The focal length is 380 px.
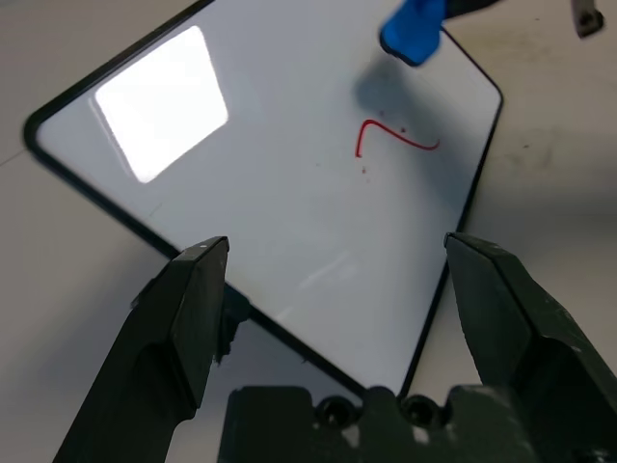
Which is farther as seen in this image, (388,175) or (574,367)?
(388,175)

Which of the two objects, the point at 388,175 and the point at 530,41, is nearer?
the point at 388,175

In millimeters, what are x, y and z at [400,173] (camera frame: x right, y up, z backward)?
(59, 39, -245)

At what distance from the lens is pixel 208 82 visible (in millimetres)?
195

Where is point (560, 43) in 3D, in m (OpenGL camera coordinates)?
(0.258, 0.195, -0.387)

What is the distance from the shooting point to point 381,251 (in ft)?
0.712

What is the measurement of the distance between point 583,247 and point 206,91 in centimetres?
23.8

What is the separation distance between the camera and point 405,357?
20.2cm

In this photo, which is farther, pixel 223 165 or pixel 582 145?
pixel 582 145

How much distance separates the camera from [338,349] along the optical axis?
7.26 inches

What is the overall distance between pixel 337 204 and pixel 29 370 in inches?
8.00

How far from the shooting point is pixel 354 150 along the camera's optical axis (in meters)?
0.231

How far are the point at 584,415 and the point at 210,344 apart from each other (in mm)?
83

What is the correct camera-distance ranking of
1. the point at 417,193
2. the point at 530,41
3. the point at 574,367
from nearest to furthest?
the point at 574,367 → the point at 417,193 → the point at 530,41

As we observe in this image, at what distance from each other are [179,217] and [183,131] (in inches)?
1.70

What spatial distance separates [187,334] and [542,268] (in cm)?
21.9

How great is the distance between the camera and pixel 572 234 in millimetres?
239

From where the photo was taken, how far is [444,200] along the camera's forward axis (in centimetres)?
25.9

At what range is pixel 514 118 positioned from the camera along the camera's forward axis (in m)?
0.319

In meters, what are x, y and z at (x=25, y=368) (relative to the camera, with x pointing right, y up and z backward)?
(-0.165, -0.079, -0.220)

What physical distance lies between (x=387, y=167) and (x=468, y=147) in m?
0.093

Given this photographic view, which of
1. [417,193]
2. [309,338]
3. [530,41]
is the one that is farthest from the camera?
[530,41]

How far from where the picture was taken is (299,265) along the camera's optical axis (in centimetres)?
18.8
